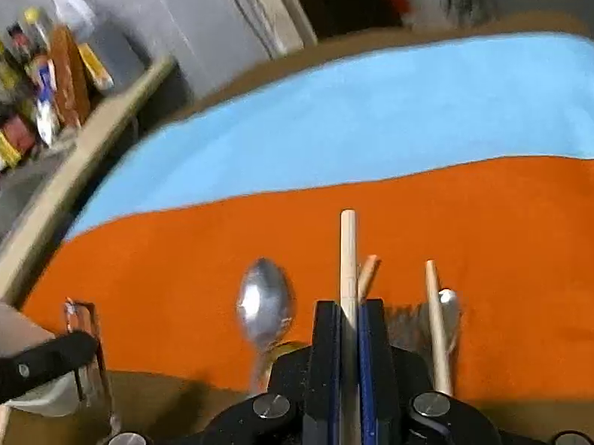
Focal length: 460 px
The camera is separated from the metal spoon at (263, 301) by 26.0 cm.
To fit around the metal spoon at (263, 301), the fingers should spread 4.0 cm.
